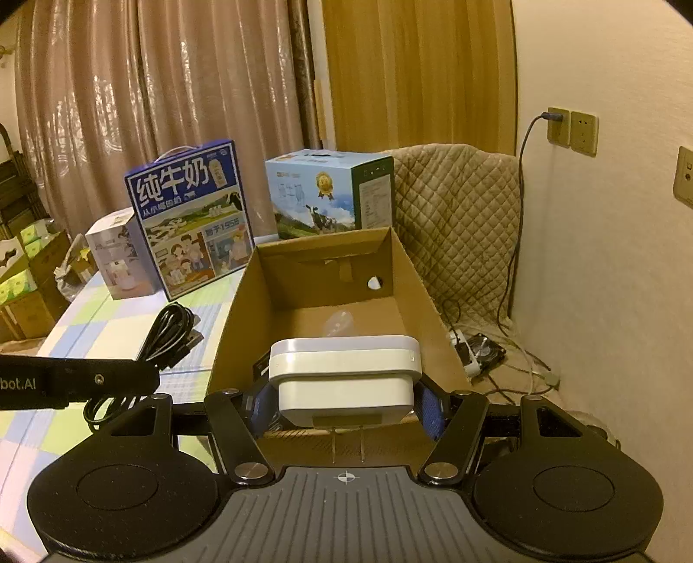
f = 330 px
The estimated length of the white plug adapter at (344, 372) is 5.4 cm.
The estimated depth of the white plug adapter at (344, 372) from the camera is 11.3 cm.
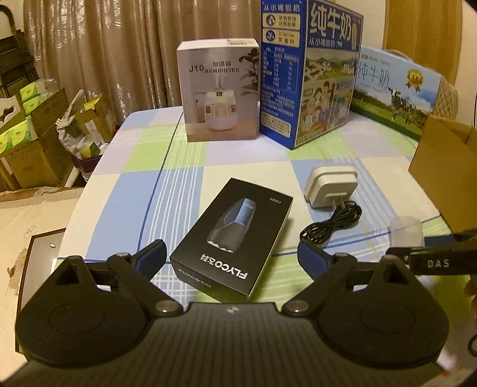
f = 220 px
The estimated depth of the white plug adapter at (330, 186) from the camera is 25.1 cm.
